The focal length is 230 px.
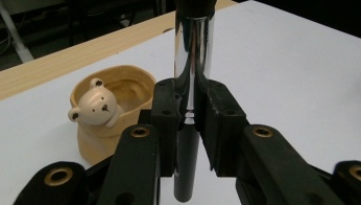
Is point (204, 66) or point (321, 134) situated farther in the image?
point (321, 134)

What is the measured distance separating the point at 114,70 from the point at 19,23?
1866mm

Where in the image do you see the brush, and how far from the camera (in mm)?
(192,46), 82 mm

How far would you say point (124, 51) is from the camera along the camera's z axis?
0.377 metres

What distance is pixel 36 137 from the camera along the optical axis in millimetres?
249

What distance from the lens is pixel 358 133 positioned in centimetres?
28.3

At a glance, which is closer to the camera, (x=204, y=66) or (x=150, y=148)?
(x=150, y=148)

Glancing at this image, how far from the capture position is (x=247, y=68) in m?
0.364

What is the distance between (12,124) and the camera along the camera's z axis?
259 mm

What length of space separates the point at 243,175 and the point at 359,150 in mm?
265

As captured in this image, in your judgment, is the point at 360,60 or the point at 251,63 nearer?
the point at 251,63

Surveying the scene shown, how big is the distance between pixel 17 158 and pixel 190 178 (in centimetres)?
20.6

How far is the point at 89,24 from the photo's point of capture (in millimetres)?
1016

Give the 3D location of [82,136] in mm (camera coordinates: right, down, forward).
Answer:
(-89, 31, 203)

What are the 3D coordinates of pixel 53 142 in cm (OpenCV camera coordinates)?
(-14.1, 4.5, 24.7)

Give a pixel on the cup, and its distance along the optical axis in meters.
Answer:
(107, 103), 0.160 meters

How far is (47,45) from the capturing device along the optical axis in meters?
1.498

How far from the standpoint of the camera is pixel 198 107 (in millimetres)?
96
